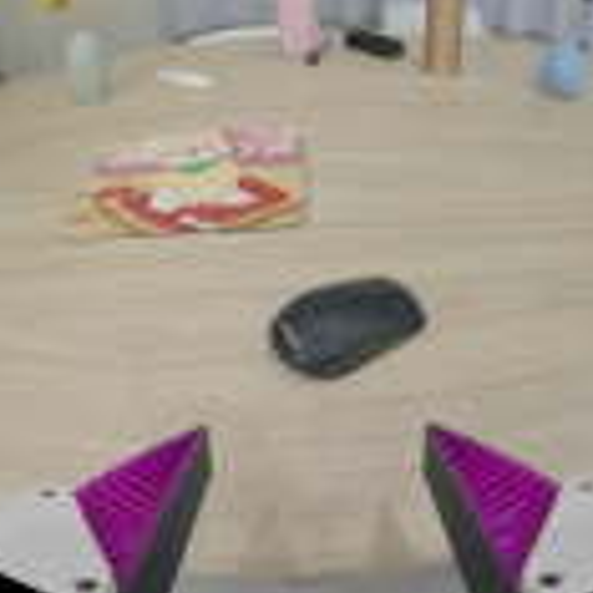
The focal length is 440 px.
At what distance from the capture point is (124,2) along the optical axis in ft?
3.625

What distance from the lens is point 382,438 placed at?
0.257 metres

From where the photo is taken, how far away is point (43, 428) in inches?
10.39

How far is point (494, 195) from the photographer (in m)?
0.422

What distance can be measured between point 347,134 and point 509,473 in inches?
18.75

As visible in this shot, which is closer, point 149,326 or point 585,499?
point 585,499

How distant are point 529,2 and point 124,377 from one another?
1565 millimetres

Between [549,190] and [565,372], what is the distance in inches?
9.81

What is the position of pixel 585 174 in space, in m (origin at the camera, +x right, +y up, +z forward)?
(0.359, 0.147, 0.452)

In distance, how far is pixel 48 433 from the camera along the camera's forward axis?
0.858ft

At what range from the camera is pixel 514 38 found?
1.186m

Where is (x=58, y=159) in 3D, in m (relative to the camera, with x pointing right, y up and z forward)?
(-0.332, 0.182, 0.528)

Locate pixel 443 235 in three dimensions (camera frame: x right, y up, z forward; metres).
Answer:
(0.132, 0.054, 0.382)

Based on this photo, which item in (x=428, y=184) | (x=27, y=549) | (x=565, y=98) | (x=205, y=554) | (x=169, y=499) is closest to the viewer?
(x=27, y=549)

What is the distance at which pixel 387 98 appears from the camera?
1.949 ft

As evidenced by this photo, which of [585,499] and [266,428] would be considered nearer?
[585,499]

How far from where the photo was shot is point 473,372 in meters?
0.283

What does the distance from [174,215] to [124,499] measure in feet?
1.132

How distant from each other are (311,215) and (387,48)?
1.670 ft

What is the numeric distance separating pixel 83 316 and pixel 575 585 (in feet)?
1.180

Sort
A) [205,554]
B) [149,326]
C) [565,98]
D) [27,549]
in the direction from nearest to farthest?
1. [27,549]
2. [205,554]
3. [149,326]
4. [565,98]

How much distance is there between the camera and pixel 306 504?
0.759 ft

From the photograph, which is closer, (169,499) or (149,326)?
(169,499)
